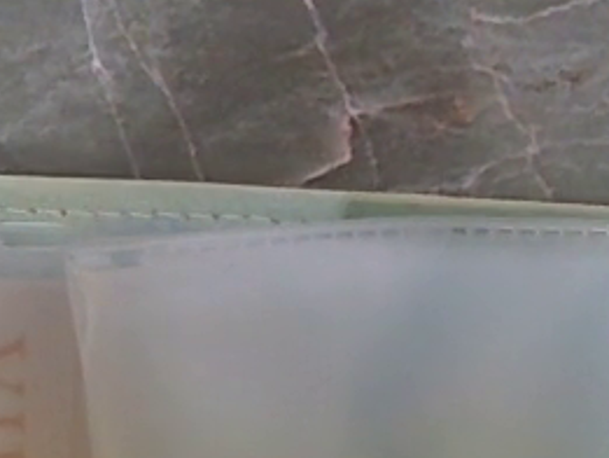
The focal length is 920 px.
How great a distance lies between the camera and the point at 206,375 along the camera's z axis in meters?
0.084

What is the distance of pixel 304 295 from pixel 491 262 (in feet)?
0.058

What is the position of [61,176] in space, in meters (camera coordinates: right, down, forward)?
(-0.025, -0.005, 0.092)

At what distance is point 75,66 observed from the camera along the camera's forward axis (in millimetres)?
90

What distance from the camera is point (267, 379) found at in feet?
0.276

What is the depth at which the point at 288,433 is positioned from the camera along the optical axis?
85 mm

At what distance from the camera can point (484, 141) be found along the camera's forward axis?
0.091 metres

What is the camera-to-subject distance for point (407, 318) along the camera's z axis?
0.278ft

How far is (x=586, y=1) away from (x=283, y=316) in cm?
4.2

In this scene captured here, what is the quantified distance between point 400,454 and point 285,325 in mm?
17

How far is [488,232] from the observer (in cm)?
8.6

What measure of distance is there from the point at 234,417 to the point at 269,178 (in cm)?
2.4

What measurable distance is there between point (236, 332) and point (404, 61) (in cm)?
3.1

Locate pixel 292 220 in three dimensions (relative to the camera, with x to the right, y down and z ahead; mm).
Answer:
(-1, -1, 92)

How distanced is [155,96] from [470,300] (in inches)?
1.44

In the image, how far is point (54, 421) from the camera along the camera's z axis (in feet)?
0.294

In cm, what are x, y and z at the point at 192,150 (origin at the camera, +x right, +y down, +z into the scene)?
(-1.1, -0.8, 9.1)

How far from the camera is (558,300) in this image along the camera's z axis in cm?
8.6
